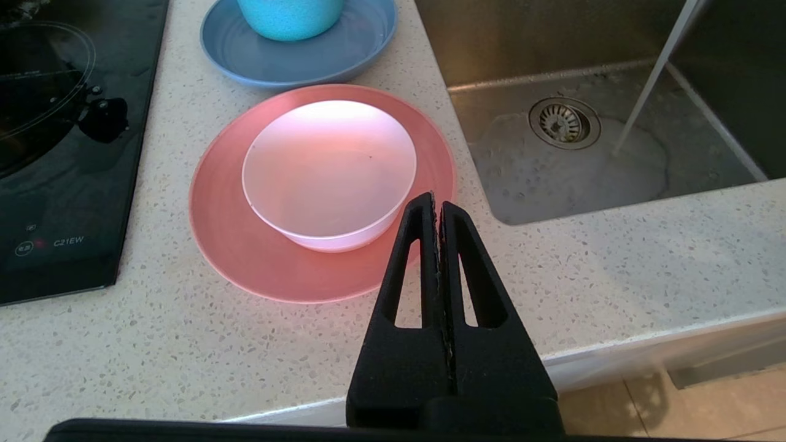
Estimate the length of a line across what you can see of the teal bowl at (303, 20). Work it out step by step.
True size ~ 9.1 cm
Edge pixels: (246, 20), (337, 20)
Size in the image = 337 - 246 = 91 px
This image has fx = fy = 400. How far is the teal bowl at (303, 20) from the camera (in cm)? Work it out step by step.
Depth = focal length * true size / size in the image = 400 * 9.1 / 91 = 40.0 cm
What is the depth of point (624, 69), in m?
0.731
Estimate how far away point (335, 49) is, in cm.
41.2
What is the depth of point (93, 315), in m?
0.295
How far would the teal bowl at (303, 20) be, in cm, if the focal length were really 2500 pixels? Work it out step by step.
Depth = focal length * true size / size in the image = 2500 * 9.1 / 91 = 250.0 cm
